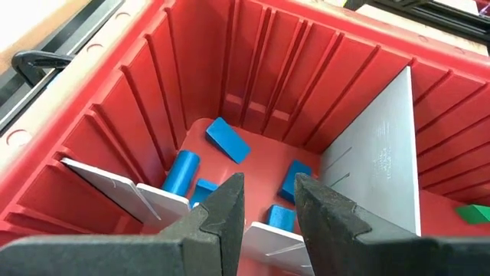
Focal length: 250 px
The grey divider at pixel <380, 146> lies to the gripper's right.
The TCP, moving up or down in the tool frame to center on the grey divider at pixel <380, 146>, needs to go 22 mm down.
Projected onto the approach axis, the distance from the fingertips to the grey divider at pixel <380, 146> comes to 103 mm.
